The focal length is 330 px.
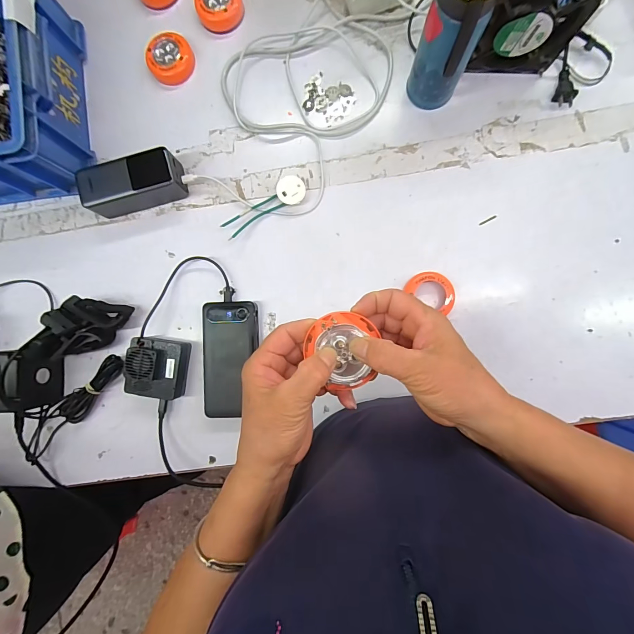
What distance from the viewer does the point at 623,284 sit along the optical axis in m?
0.446

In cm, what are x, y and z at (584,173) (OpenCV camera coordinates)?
(35.9, -19.2, 44.9)

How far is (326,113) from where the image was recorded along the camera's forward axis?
0.481m

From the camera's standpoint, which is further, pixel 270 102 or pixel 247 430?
pixel 270 102

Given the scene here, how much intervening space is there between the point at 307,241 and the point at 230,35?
328 mm

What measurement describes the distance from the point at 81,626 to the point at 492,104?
1983mm

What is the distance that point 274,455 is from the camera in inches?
9.44

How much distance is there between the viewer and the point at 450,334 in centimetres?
24.7

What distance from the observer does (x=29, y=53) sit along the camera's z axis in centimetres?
39.7

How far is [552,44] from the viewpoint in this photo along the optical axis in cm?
42.3

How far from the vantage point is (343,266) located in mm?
476

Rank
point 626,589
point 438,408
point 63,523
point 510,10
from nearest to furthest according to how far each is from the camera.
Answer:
point 626,589, point 438,408, point 510,10, point 63,523

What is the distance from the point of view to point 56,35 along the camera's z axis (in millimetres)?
460

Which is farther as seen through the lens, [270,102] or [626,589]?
[270,102]

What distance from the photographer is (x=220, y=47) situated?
493 millimetres

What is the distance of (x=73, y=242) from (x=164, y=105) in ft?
0.816

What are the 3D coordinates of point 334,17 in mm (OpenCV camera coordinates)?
(26, -431, 481)

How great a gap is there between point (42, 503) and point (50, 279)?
317mm

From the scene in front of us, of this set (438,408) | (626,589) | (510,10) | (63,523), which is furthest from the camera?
(63,523)

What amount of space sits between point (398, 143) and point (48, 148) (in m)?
0.459

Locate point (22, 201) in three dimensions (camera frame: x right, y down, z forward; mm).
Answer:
(-453, -178, 513)

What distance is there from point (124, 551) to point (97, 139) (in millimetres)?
1454

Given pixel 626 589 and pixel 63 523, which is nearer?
pixel 626 589
